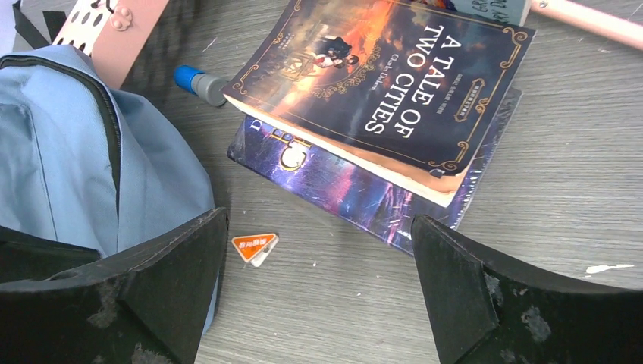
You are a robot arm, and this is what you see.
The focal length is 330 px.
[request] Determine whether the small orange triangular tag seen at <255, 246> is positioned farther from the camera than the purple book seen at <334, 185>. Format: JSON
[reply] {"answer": true}
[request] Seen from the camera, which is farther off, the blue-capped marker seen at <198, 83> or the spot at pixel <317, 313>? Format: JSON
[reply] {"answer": "blue-capped marker seen at <198, 83>"}
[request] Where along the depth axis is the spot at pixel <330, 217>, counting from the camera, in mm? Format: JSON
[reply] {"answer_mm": 313}
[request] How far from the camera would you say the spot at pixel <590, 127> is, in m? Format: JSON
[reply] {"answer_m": 0.250}
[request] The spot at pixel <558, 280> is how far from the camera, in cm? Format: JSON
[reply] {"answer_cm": 7.4}
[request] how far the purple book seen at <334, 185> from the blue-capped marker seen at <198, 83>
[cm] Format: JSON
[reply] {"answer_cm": 21.2}
